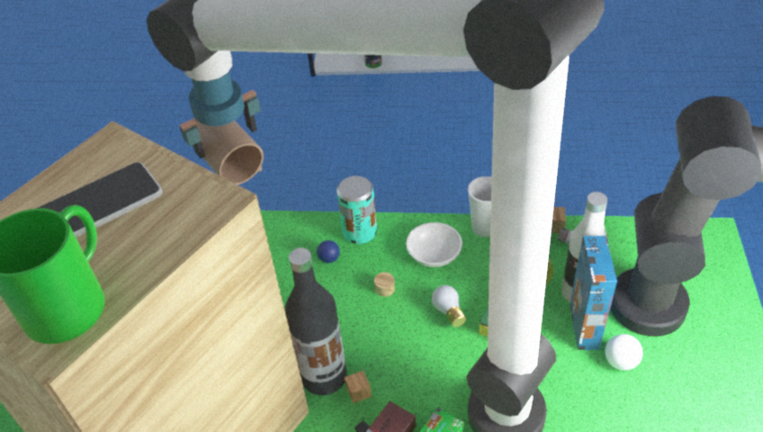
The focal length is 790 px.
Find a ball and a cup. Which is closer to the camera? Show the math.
Ball: pixel (623, 352), depth ≈ 123.5 cm
Cup: pixel (480, 207), depth ≈ 141.9 cm
Depths: 123.5 < 141.9
Answer: ball
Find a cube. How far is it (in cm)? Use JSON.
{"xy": [358, 387], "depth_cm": 124.2}
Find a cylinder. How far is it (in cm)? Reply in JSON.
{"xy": [384, 284], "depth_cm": 138.9}
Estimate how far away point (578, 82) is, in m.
2.783
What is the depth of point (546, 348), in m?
1.110
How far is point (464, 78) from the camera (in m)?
2.835
